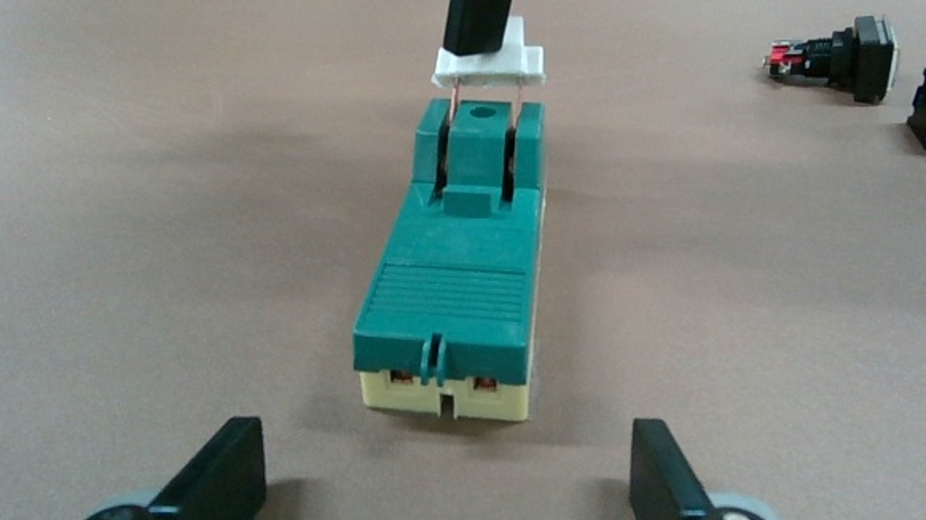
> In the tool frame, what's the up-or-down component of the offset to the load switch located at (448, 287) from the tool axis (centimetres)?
4.5 cm up
